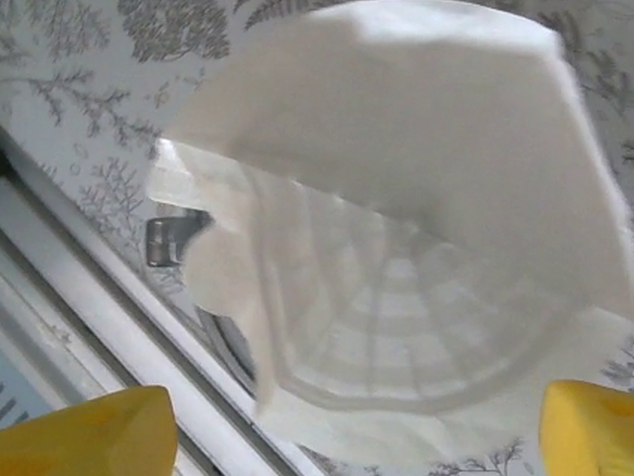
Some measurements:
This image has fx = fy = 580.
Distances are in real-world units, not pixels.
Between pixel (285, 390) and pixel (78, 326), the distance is nine inches.
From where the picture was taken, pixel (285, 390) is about six inches away.
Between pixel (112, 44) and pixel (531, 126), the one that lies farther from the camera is pixel (112, 44).
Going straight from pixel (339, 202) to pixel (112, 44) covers nine inches.
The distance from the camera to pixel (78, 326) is fourteen inches.
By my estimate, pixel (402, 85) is six inches from the camera.
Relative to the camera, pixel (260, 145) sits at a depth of six inches.
